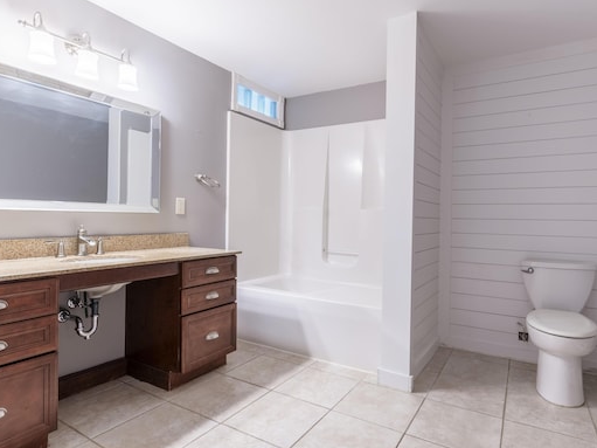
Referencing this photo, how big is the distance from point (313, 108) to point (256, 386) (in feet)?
8.46

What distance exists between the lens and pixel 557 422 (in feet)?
5.61

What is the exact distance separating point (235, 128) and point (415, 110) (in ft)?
5.25

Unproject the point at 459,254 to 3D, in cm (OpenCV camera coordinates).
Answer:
(129, 24, 275)

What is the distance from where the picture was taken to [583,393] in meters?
1.95

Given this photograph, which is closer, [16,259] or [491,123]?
[16,259]

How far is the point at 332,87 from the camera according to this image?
132 inches

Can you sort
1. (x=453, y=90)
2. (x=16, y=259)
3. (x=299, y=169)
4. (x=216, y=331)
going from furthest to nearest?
(x=299, y=169) > (x=453, y=90) > (x=216, y=331) > (x=16, y=259)

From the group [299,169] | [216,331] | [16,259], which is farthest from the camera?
[299,169]

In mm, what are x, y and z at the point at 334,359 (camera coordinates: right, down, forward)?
(259, 946, 2471)

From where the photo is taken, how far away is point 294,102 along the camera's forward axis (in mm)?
3665

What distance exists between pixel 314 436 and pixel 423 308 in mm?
1157

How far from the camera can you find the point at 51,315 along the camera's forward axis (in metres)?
1.54

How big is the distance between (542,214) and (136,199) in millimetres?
2806

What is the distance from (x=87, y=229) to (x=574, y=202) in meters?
3.14

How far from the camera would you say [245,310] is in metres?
2.91

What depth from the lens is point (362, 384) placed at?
7.13 feet

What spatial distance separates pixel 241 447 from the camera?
1589mm

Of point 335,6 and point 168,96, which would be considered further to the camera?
point 168,96

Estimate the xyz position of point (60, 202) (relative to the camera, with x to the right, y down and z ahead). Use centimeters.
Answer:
(-129, -12, 202)

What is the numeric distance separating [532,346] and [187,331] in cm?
238

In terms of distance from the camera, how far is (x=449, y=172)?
277 centimetres
